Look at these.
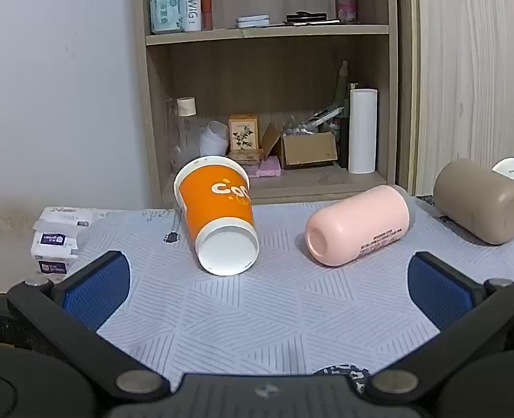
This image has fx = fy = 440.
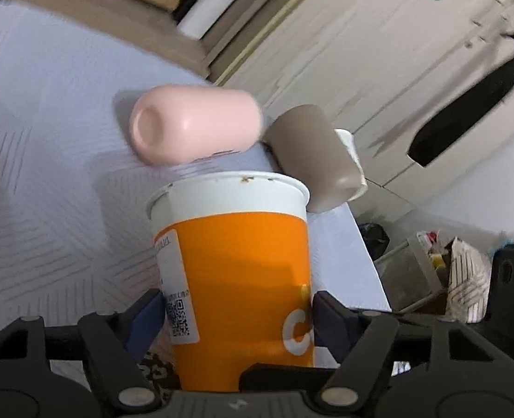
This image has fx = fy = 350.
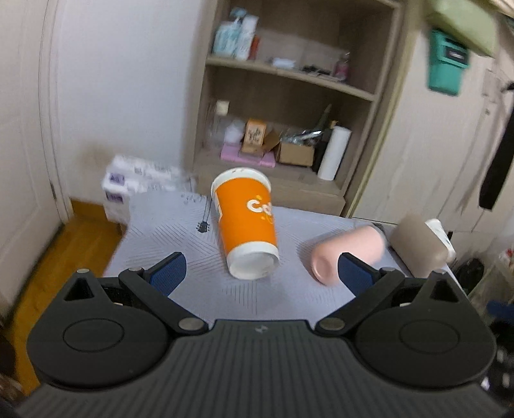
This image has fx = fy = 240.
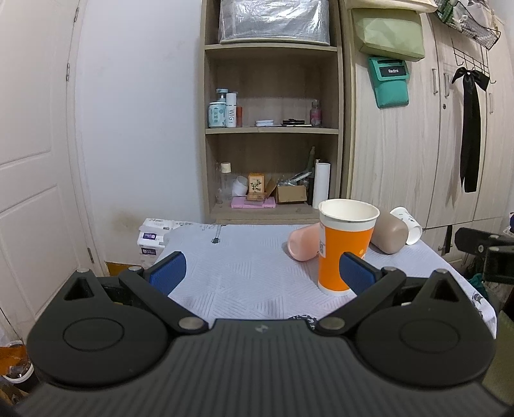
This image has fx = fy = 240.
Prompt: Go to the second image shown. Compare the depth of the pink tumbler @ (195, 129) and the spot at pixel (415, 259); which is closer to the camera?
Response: the pink tumbler @ (195, 129)

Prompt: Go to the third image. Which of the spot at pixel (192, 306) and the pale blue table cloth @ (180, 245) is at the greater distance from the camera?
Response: the pale blue table cloth @ (180, 245)

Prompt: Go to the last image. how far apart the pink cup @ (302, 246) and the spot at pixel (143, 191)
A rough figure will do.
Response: about 107 cm

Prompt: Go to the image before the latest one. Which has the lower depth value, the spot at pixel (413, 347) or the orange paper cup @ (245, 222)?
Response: the spot at pixel (413, 347)

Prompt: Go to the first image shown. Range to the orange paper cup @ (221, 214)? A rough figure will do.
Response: about 42 cm

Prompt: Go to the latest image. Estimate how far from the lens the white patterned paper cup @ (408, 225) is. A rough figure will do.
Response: about 46 cm

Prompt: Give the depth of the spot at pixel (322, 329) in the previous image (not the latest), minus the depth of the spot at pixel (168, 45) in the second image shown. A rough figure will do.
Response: -53 cm

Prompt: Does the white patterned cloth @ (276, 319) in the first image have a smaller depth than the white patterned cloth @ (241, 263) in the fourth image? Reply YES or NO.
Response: YES

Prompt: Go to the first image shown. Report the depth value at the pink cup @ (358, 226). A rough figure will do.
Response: about 42 cm

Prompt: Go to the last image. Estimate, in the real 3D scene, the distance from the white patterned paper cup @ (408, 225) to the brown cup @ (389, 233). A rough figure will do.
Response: about 9 cm

